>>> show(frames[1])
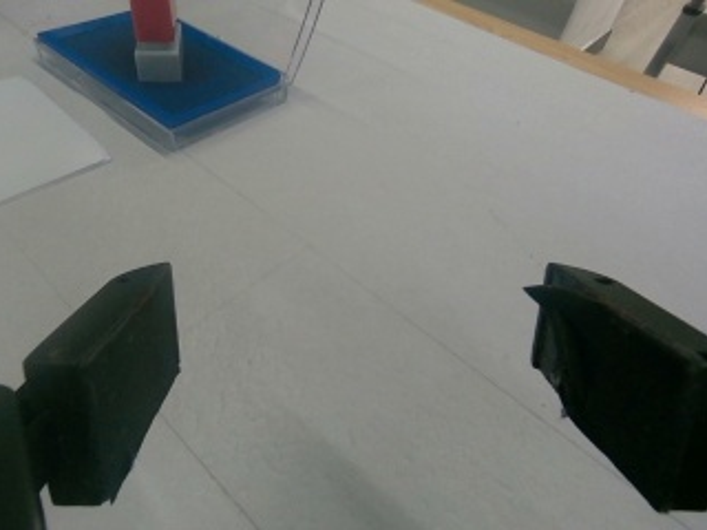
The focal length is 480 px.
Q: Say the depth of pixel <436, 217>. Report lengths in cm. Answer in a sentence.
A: Measured from the camera, pixel <436, 217> is 24 cm away.
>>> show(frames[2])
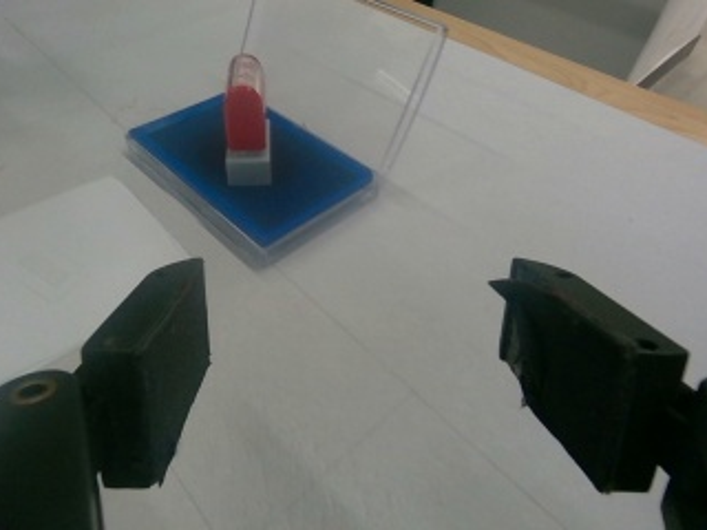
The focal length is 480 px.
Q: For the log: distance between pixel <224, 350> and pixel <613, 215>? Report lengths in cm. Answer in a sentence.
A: The distance of pixel <224, 350> from pixel <613, 215> is about 23 cm.
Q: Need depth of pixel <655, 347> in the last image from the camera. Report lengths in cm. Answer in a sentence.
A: The estimated depth of pixel <655, 347> in the last image from the camera is 7 cm.
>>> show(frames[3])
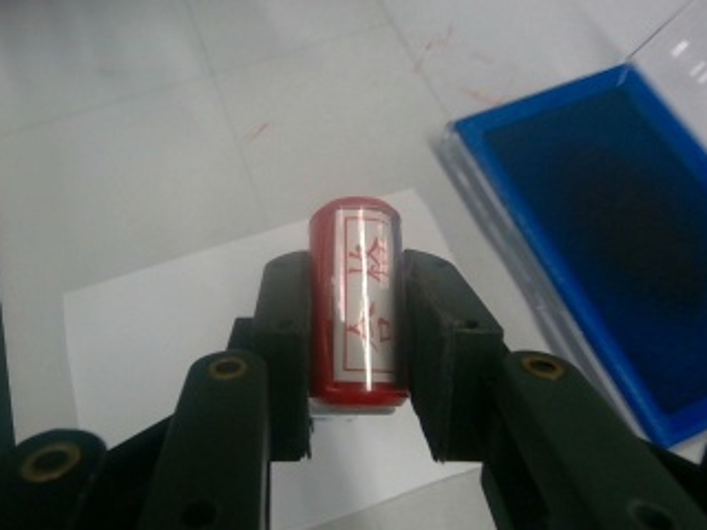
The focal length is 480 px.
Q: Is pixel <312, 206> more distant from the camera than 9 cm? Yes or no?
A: Yes
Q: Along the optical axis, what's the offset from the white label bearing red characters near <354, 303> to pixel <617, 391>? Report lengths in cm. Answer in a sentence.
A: In this image, pixel <617, 391> is behind the white label bearing red characters near <354, 303> by roughly 7 cm.
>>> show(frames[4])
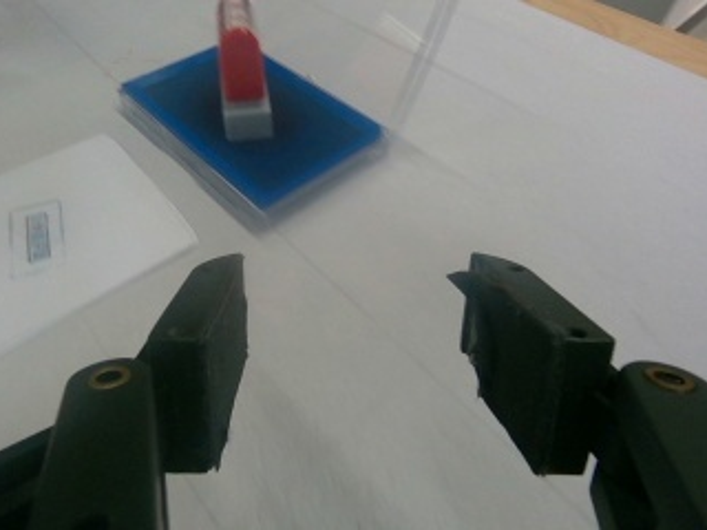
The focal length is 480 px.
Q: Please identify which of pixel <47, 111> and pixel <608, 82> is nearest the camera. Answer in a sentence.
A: Comparing how far pixel <47, 111> and pixel <608, 82> are from the camera, the nearer is pixel <47, 111>.
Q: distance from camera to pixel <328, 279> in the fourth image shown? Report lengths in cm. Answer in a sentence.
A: The distance from the camera to pixel <328, 279> in the fourth image shown comes out to 21 cm.
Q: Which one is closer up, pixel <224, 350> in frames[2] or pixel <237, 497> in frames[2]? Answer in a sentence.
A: Of pixel <224, 350> in frames[2] and pixel <237, 497> in frames[2], the one in front from the camera's view is pixel <237, 497> in frames[2].
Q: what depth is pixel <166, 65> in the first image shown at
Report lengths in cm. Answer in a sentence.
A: From where the picture was taken, pixel <166, 65> in the first image shown is about 25 cm away.
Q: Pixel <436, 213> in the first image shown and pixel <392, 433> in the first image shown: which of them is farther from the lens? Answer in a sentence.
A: Of pixel <436, 213> in the first image shown and pixel <392, 433> in the first image shown, the one sitting further away is pixel <436, 213> in the first image shown.
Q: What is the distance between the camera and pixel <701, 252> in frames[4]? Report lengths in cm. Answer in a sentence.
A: Pixel <701, 252> in frames[4] sits 24 cm from the camera.
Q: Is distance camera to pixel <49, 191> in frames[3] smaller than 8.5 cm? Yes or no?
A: No
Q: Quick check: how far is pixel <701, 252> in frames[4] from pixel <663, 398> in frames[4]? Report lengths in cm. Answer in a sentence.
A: The 3D distance between pixel <701, 252> in frames[4] and pixel <663, 398> in frames[4] comes to 21 cm.
